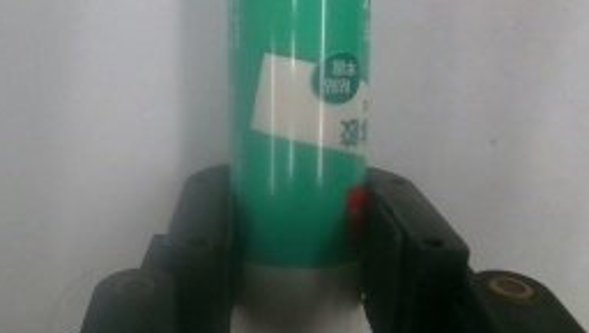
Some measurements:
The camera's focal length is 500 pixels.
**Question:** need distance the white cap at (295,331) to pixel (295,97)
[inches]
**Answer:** 1.6

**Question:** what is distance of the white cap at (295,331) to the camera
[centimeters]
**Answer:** 8.7

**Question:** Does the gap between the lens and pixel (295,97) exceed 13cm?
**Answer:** no

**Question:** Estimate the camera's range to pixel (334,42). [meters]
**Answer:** 0.078

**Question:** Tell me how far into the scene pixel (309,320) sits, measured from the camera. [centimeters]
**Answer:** 8.6

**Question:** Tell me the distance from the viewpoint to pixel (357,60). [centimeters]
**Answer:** 8.0

